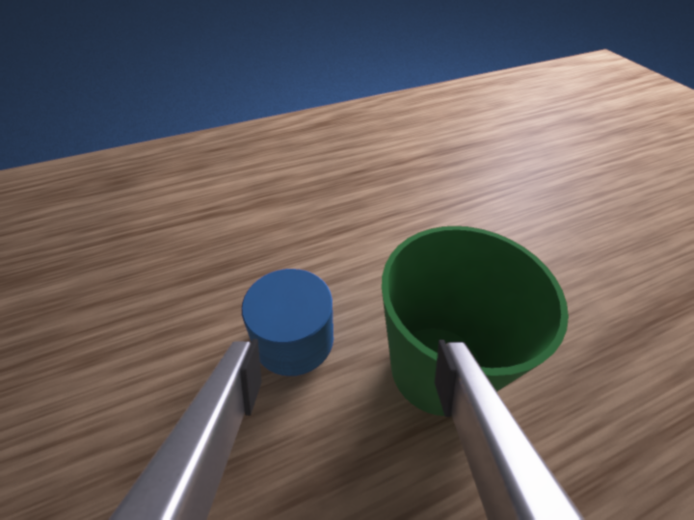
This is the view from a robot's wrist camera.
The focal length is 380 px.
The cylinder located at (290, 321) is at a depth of twenty-one centimetres.
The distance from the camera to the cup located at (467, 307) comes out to twenty-three centimetres.
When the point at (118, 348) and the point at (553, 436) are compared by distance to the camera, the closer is the point at (553, 436).
